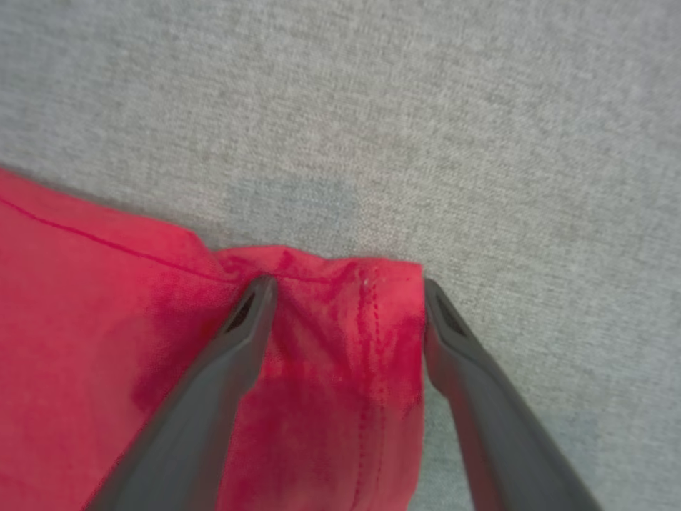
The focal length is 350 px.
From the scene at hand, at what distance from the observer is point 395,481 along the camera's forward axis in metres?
0.10

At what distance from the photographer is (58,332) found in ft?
0.30

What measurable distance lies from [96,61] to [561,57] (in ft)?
0.40

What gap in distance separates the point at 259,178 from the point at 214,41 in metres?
0.04

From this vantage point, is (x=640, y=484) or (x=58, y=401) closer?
(x=58, y=401)

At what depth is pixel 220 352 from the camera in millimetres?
74

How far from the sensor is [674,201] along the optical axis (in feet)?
0.34

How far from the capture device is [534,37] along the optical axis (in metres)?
0.09

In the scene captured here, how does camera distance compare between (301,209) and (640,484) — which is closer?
(301,209)

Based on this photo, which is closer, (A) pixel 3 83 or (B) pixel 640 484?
(A) pixel 3 83

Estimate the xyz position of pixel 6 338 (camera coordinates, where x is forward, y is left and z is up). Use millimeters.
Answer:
(91, 93, -23)

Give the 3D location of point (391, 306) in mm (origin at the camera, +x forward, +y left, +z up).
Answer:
(93, -13, -14)

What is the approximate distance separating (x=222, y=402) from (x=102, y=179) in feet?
0.22

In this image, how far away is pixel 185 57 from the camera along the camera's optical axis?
3.42 inches

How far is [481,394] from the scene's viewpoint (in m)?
0.07

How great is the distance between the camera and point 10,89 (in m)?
0.08

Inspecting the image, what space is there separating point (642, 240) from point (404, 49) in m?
0.09

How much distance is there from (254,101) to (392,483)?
112 millimetres

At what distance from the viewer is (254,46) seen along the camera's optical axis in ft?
0.29

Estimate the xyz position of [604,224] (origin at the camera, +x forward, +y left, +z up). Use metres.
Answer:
(0.103, -0.077, 0.009)
